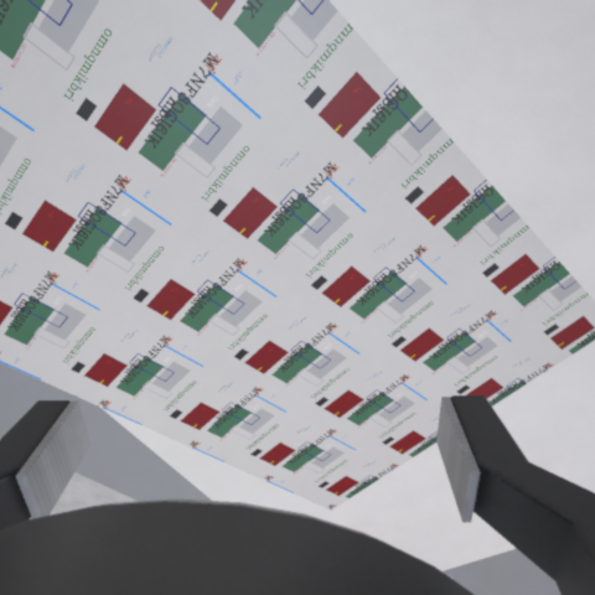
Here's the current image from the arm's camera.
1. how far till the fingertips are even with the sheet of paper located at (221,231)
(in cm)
Roughly 10.1 cm.
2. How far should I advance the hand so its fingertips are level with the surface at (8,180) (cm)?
Roughly 8.9 cm.
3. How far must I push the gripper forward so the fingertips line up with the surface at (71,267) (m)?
Roughly 0.097 m.
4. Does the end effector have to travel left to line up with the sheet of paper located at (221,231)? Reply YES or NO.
YES.
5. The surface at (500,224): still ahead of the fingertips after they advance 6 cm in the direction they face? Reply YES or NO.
YES.
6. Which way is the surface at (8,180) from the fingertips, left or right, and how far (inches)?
Left by 4.0 in.
